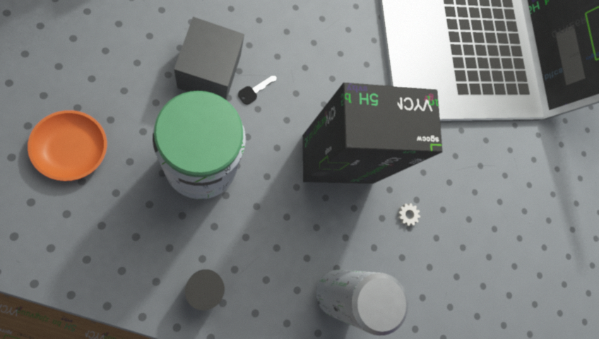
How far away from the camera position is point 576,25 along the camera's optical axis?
56.7cm

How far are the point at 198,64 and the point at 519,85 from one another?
436 millimetres

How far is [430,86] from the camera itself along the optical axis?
576mm

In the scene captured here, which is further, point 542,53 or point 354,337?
point 542,53

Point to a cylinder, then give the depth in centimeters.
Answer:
[204,289], 43.8 centimeters

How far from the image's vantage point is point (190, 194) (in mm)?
463

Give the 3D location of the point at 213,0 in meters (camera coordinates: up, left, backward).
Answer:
(0.213, 0.108, -0.549)

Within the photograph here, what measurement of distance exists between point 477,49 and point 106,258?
21.21 inches

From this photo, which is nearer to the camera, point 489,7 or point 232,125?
point 232,125

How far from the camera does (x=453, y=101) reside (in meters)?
0.578

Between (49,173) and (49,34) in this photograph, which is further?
(49,34)

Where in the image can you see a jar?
(199,143)

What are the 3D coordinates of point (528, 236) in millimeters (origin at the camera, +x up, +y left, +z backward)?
(-88, -301, -575)

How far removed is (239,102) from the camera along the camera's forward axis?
529mm

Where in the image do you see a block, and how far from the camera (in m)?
(208, 58), 0.475 m

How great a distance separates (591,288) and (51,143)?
2.266 feet

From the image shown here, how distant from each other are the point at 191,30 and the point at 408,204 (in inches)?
12.92

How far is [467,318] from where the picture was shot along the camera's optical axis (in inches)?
21.05

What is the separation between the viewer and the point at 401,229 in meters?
0.540

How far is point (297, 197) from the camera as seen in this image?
0.521 meters

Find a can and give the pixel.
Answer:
[364,300]
